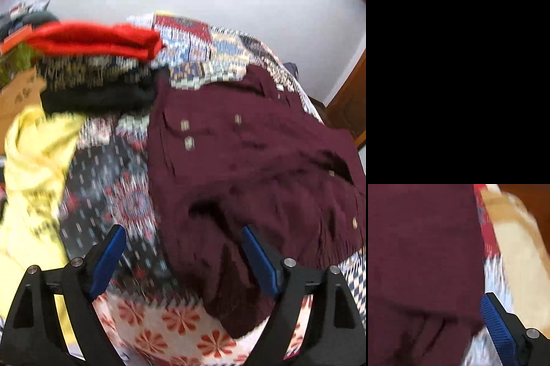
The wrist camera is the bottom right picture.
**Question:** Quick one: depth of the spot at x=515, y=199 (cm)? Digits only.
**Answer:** 37.3

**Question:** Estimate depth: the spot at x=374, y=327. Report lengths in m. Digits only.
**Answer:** 0.170

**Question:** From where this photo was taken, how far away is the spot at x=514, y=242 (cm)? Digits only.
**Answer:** 29.3

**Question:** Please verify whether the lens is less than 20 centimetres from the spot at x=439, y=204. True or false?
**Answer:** False.

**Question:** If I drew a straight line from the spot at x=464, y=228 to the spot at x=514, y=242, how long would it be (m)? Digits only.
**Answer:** 0.099

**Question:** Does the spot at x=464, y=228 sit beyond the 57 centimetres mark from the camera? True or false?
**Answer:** False.

